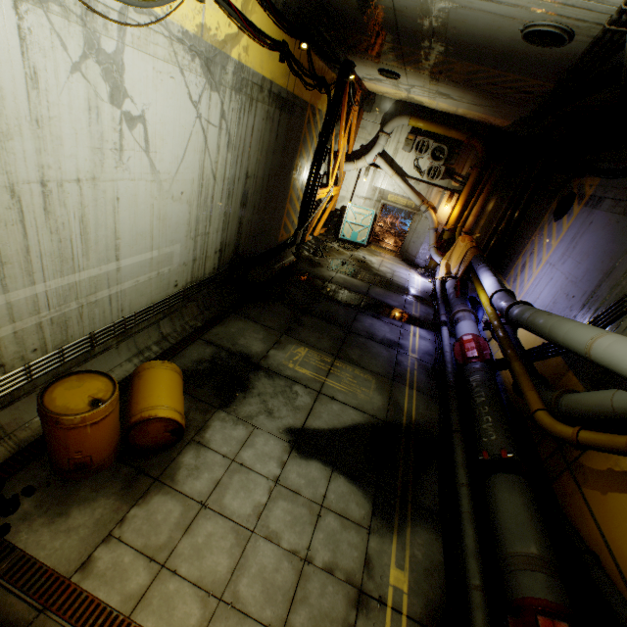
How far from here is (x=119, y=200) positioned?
15.1 feet

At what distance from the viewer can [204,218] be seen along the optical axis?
673cm

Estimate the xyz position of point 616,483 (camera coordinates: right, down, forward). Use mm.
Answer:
(4360, 2444, 4508)

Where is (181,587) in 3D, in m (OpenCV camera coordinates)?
(-1.45, 3.02, 3.46)

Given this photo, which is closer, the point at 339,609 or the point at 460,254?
the point at 339,609

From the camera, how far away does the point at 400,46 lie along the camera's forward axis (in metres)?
8.27

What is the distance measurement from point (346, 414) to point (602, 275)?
6074 mm

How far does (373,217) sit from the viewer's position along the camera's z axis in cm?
1805

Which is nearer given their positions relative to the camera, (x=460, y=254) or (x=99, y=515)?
(x=99, y=515)

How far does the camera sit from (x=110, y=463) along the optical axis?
4.30 metres

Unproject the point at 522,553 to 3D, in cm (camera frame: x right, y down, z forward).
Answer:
(274, 314, 411)

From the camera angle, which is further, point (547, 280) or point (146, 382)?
point (547, 280)

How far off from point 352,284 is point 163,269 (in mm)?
7823

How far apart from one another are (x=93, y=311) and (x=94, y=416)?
1.99 meters

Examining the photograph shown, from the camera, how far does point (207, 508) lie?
4.19 m

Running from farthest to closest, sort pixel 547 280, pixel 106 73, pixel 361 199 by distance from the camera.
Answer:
pixel 361 199
pixel 547 280
pixel 106 73

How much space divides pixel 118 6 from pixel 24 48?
50.8 inches

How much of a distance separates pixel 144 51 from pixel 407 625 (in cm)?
786

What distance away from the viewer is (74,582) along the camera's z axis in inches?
128

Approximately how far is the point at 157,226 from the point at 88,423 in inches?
133

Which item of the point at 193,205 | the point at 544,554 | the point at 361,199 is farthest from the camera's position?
the point at 361,199

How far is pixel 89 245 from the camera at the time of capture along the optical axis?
4.44m

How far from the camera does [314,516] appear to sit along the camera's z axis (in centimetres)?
448
